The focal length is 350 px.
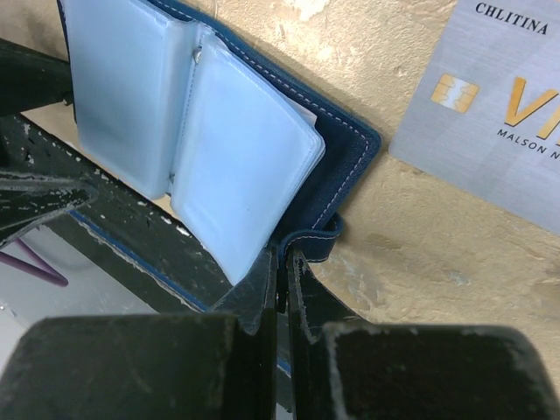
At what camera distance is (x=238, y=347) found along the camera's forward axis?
0.043m

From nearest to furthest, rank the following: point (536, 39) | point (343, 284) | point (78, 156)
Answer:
point (536, 39)
point (343, 284)
point (78, 156)

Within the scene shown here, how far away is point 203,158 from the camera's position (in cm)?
15.4

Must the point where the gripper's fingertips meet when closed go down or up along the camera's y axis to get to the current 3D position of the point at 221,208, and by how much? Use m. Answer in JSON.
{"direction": "up", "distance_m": 0.021}

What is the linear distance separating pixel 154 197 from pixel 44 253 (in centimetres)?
25.5

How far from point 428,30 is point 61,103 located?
21.0cm

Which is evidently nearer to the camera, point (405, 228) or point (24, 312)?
point (405, 228)

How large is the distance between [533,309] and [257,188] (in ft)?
0.368

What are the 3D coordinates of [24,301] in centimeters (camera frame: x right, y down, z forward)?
(-40.8, 13.4, 52.7)

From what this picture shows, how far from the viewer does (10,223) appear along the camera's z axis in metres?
0.138

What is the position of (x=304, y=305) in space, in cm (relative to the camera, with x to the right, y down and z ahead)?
(0.4, 2.3, 8.6)

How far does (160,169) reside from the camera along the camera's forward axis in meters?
0.168

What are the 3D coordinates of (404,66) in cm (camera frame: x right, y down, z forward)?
(3.6, -4.5, 10.4)

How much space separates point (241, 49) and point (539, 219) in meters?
0.115

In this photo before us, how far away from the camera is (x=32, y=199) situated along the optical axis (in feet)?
0.437

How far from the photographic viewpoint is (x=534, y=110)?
0.093 metres

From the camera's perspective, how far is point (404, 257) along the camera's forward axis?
0.141m

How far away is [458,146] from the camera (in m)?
0.108

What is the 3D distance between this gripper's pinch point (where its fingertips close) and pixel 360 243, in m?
0.034

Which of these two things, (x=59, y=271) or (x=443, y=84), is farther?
(x=59, y=271)

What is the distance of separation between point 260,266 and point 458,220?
7.1cm

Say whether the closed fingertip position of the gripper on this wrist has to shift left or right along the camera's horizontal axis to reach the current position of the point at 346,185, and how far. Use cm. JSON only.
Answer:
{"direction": "right", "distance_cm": 2.4}

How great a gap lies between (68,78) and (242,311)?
0.161 meters

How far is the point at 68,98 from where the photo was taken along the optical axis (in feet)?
0.582

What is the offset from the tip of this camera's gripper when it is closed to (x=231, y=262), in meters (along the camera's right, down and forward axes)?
(-0.026, 0.005, 0.019)

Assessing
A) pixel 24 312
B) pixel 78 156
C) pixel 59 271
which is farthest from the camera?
pixel 24 312

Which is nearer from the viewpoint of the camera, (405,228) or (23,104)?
(405,228)
